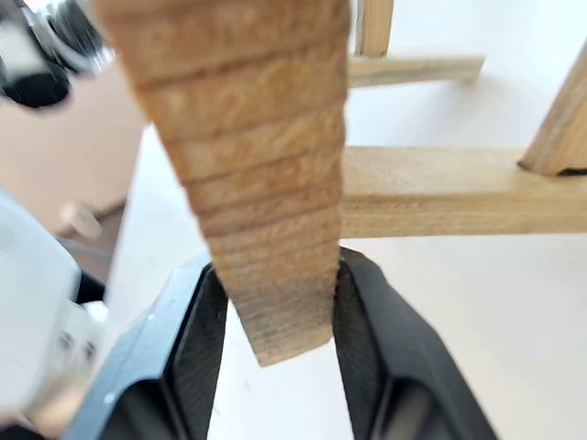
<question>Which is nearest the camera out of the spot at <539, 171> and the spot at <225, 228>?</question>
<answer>the spot at <225, 228></answer>
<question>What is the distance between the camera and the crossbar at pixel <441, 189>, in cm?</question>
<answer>~7.9 cm</answer>
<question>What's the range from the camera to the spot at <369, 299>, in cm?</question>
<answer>~6.3 cm</answer>
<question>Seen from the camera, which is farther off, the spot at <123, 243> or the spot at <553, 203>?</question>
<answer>the spot at <123, 243></answer>
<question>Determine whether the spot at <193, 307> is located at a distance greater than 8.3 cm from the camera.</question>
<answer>no</answer>
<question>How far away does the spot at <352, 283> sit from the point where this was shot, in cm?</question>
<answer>~7.0 cm</answer>
